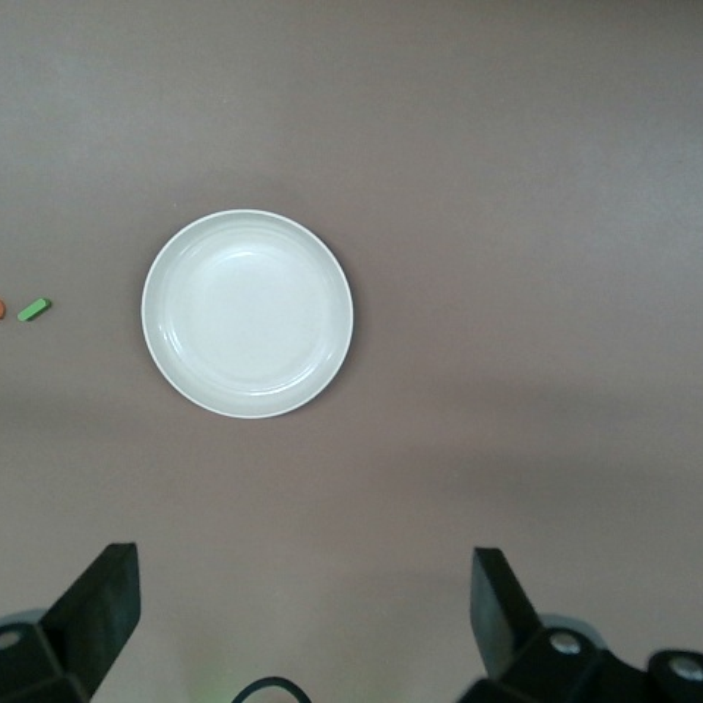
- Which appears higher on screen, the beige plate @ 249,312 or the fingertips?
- In the camera image, the beige plate @ 249,312 appears higher than the fingertips.
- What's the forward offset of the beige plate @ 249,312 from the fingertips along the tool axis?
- That'd be 15.7 inches.
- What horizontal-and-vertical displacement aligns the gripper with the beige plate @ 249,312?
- Just 3.2 inches left and 2.1 inches up.
